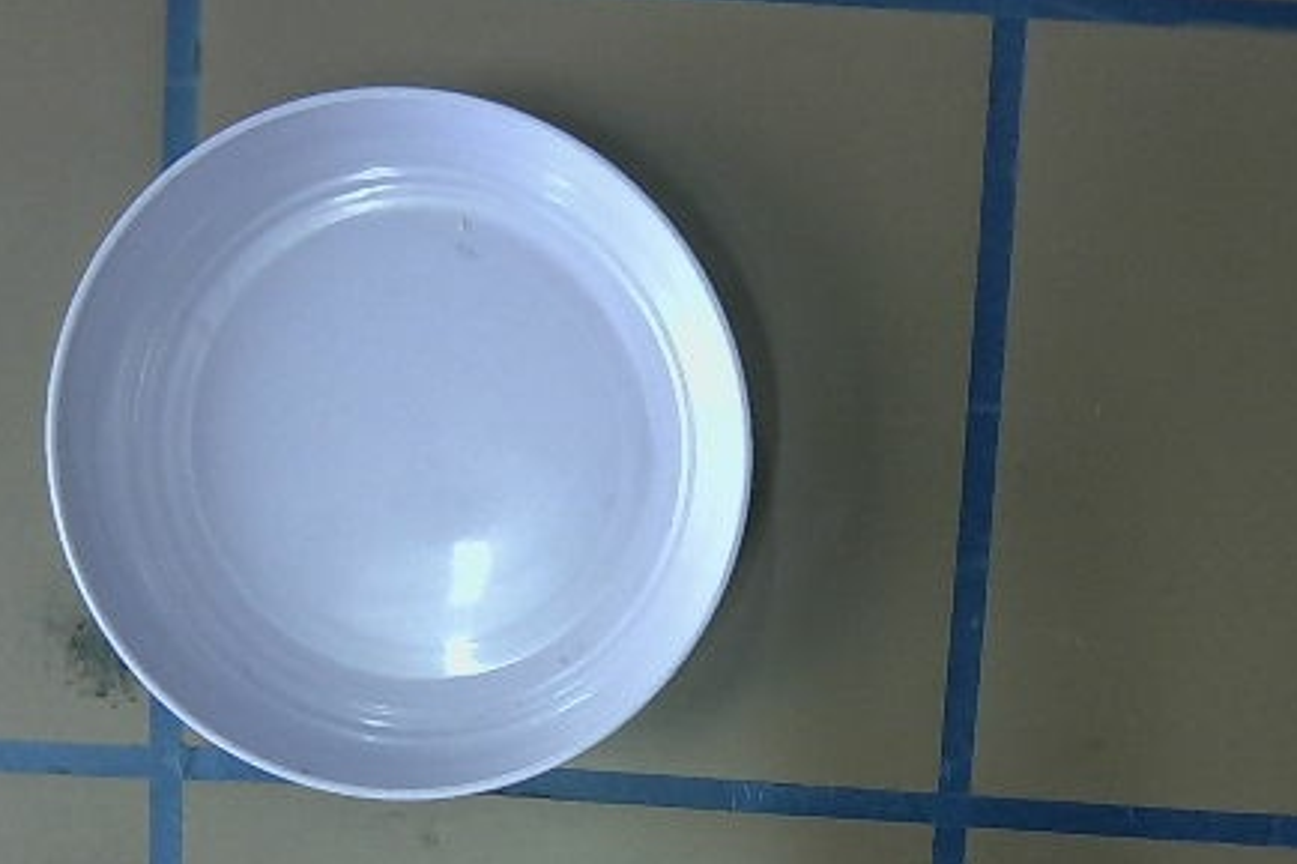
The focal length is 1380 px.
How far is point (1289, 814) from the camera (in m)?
0.42
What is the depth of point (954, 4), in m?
0.40
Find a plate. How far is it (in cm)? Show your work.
Location: (398, 414)
Endpoints: (397, 88), (397, 796)
Apparent span = 796 - 88 = 708 px
Actual span ≈ 20.1 cm
Distance from the camera = focal length × actual span / apparent span = 1380 × 20.1 / 708 = 39.2 cm
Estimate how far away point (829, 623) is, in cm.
42.0
